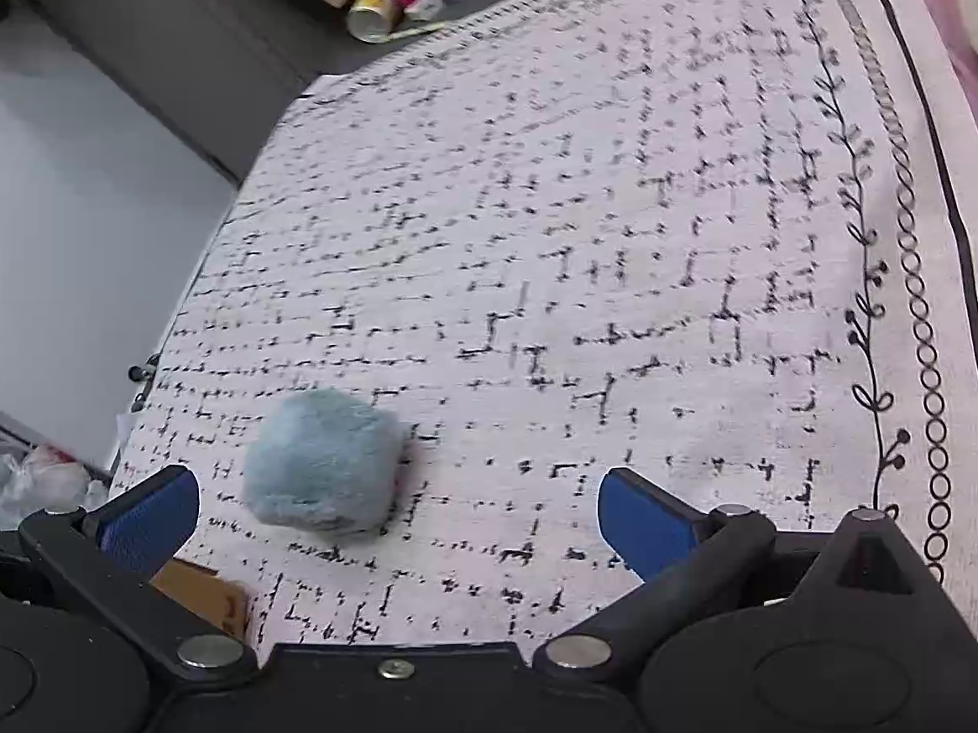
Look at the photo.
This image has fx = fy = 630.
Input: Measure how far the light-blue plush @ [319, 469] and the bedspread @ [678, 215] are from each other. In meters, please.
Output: About 0.23 meters, straight-line.
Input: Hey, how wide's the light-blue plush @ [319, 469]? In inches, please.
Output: It measures about 3 inches.
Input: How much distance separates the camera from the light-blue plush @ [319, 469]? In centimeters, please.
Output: That's 30 centimeters.
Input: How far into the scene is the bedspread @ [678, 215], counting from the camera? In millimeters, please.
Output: Its depth is about 303 millimeters.
